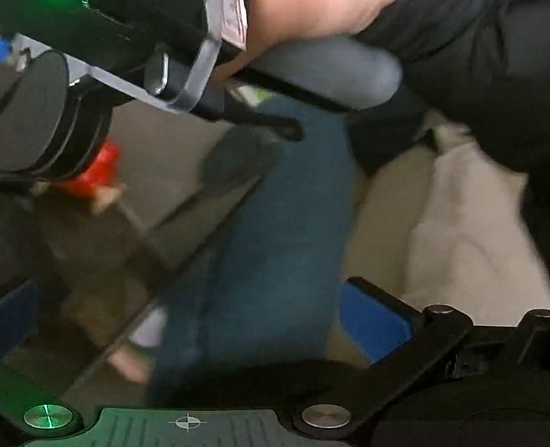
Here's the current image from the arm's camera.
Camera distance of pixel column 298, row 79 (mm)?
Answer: about 235 mm
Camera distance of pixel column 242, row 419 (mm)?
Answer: about 69 mm
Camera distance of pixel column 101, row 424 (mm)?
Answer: about 64 mm
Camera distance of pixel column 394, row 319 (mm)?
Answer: about 116 mm
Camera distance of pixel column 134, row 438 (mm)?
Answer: about 62 mm
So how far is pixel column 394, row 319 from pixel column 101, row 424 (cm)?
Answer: about 7.6 cm
